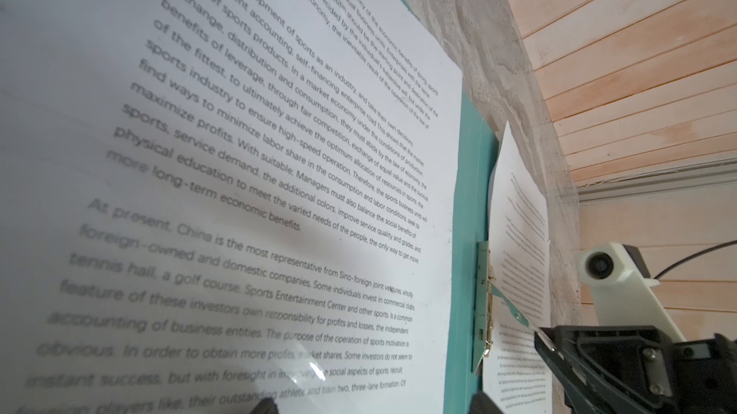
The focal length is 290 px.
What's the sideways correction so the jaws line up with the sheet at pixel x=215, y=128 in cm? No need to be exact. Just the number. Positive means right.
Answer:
-5
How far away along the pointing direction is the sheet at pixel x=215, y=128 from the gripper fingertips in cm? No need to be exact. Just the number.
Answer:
4
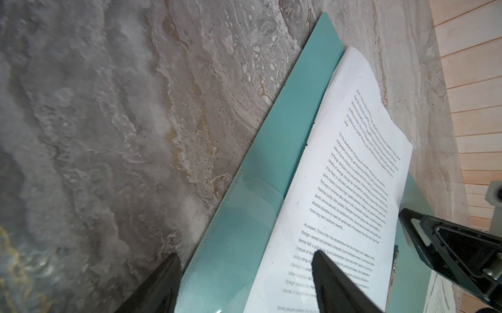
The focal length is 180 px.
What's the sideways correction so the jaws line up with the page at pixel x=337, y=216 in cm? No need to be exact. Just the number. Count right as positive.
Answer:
9
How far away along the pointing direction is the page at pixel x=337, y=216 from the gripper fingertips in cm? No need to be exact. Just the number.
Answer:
7
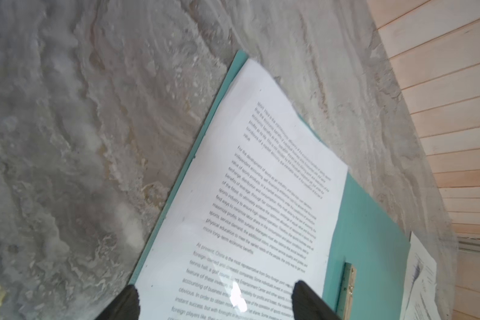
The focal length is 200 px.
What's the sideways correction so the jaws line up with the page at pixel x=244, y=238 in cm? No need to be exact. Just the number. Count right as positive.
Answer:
3
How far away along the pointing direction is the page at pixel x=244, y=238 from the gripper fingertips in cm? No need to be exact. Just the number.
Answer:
8
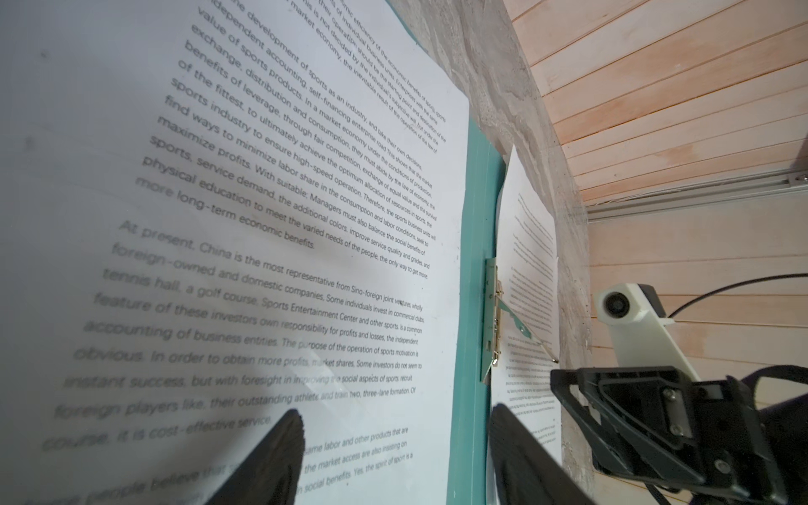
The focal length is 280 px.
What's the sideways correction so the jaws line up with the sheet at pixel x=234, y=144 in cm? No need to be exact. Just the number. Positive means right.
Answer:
-6
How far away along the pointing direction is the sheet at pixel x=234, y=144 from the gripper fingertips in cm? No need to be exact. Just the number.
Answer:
5
